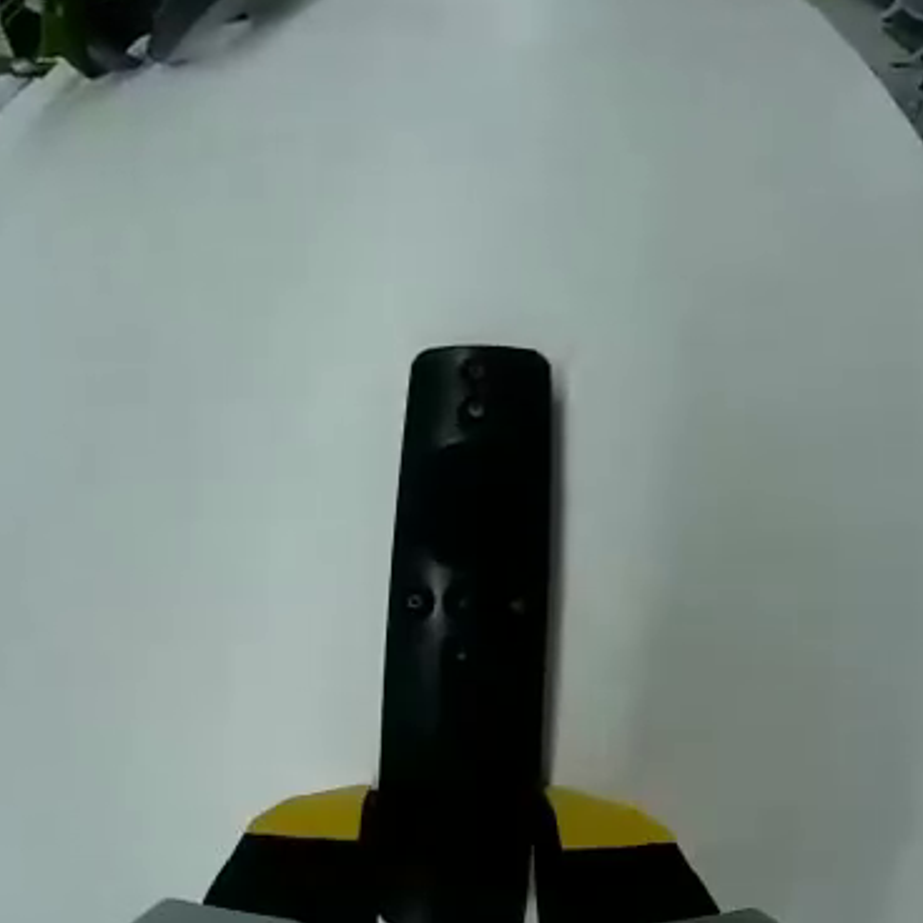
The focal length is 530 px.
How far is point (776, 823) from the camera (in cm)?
11.4
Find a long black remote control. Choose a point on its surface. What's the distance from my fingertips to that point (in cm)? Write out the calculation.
Where the fingertips would meet: at (454, 730), depth ≈ 12.4 cm
Long black remote control: at (455, 798), depth ≈ 10.5 cm
Ahead = object depth - fingertip depth = 10.5 - 12.4 = -1.9 cm
Right of the fingertips ≈ 0.1 cm
Down from the fingertips ≈ 0.9 cm
Straight-line distance = sqrt(ahead^2 + right^2 + down^2) = sqrt((-1.9)^2 + 0.1^2 + 0.9^2) = 2.1 cm
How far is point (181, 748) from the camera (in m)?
0.135
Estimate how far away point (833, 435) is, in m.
0.136
